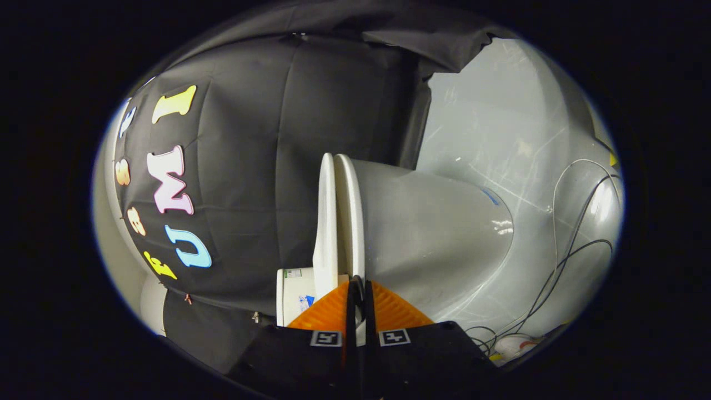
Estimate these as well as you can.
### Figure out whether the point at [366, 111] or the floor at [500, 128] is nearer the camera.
The closer one is the floor at [500, 128].

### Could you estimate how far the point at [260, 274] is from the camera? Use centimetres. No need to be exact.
The camera is 84cm from the point at [260, 274].

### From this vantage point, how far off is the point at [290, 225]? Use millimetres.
Maybe 743mm.

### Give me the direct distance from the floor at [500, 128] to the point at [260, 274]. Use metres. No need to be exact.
About 1.24m.

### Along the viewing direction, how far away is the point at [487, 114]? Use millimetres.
Looks like 350mm.

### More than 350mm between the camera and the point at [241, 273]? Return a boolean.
true

